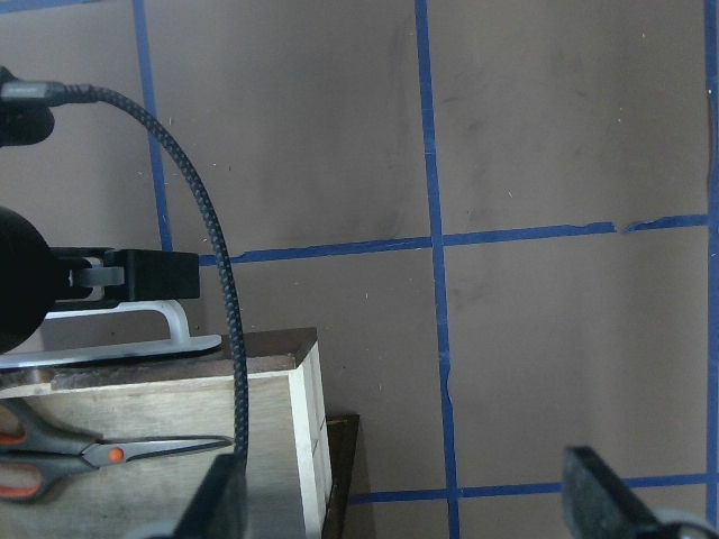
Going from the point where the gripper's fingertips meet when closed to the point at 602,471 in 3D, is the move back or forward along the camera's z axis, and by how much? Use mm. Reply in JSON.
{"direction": "back", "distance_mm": 33}

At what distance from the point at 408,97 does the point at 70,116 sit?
30.0cm

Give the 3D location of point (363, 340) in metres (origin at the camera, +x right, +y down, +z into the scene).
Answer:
(0.002, 0.063, 0.477)

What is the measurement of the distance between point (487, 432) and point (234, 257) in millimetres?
282

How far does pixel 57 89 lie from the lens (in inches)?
9.82

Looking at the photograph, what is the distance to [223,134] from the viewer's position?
458mm

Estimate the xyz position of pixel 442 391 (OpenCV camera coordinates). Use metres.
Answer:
(0.074, 0.110, 0.479)

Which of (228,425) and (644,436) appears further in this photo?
(644,436)

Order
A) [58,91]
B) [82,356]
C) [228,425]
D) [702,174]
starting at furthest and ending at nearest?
[702,174] → [228,425] → [82,356] → [58,91]

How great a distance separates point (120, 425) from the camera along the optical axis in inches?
13.97

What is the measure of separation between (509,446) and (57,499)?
371 millimetres

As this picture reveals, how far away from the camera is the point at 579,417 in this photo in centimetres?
47.6

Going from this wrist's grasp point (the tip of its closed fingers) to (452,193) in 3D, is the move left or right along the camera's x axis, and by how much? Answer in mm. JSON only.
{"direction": "right", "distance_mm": 67}

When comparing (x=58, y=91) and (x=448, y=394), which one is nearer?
(x=58, y=91)

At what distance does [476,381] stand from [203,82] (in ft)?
1.180

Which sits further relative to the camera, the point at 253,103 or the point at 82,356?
the point at 253,103

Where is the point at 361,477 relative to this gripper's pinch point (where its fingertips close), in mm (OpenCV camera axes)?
(-12, 137, 333)

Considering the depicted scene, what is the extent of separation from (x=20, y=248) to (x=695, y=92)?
49.6 centimetres

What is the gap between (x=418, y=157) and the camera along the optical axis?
0.453 m

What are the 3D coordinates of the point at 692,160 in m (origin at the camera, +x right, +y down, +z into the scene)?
(0.282, -0.095, 0.441)

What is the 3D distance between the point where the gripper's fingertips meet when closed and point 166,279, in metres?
0.193

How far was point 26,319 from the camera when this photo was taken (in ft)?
0.769

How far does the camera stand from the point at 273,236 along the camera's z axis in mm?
468

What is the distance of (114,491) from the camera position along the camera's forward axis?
367 mm

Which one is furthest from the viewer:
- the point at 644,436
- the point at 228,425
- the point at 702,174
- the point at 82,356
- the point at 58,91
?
the point at 644,436

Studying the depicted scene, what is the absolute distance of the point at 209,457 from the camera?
36.0cm

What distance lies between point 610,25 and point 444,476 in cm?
42.2
